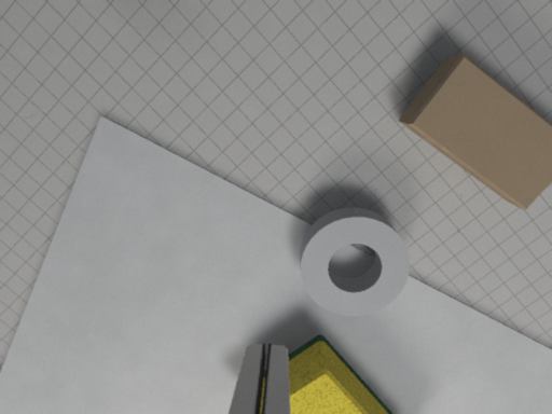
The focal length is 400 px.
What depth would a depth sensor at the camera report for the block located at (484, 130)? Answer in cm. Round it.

21

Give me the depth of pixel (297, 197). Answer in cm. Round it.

25

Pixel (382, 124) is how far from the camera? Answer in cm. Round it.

23

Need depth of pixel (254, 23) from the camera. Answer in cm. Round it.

22

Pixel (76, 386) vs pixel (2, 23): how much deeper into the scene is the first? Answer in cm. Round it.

7

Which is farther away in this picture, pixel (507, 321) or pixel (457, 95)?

pixel (507, 321)

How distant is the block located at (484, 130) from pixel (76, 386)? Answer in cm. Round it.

32

